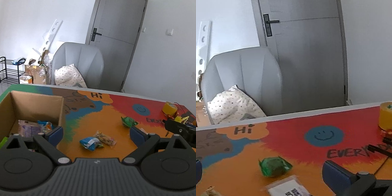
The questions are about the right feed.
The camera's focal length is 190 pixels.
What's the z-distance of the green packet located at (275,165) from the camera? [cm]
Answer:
32.4 centimeters
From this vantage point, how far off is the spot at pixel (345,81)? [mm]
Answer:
2079 millimeters
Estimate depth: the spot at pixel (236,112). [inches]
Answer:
39.3 inches
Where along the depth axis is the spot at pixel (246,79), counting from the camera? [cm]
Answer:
109.1 centimeters
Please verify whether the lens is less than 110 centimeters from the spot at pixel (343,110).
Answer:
yes
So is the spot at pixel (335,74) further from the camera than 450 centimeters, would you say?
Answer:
no
